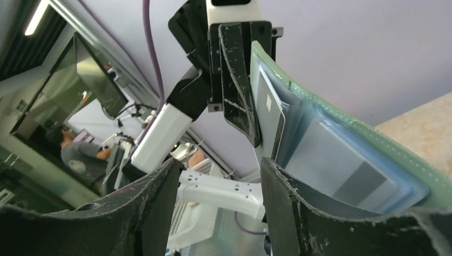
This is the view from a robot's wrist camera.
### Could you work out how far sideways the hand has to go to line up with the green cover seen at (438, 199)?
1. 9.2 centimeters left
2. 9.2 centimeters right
2

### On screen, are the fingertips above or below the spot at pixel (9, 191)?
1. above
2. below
1

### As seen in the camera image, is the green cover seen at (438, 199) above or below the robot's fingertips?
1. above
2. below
2

